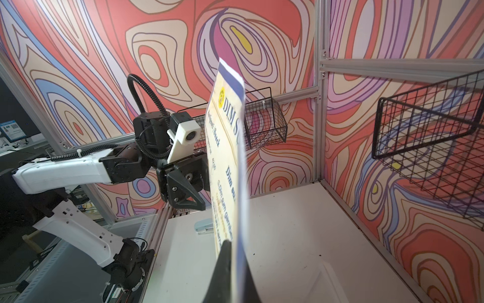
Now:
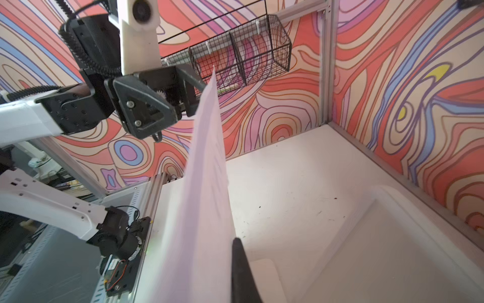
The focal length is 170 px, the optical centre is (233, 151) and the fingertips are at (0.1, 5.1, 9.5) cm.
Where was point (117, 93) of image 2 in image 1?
[168, 181]
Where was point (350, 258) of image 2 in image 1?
out of view
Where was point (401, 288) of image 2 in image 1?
out of view
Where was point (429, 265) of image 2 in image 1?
out of view
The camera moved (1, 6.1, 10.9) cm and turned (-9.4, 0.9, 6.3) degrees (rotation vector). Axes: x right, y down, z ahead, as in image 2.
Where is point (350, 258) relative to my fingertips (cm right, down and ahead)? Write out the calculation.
Match in image 1: out of view, so can't triangulate
Depth ≈ 16.7 cm
Right of the camera ≈ 11.5 cm
Down from the camera ≈ 9.9 cm
Offset = (right, down, depth) − fingertips = (11.5, 9.9, 16.7) − (0.1, 5.1, 9.5) = (11.4, 4.8, 7.2) cm
Would the fingertips close on that exact spot? no
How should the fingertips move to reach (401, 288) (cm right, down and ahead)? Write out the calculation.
Match in image 1: out of view, so can't triangulate
Depth ≈ 11.9 cm
Right of the camera ≈ 11.8 cm
Down from the camera ≈ 9.0 cm
Offset = (right, down, depth) − fingertips = (11.8, 9.0, 11.9) − (0.1, 5.1, 9.5) = (11.7, 3.9, 2.4) cm
Would the fingertips close on that exact spot? no
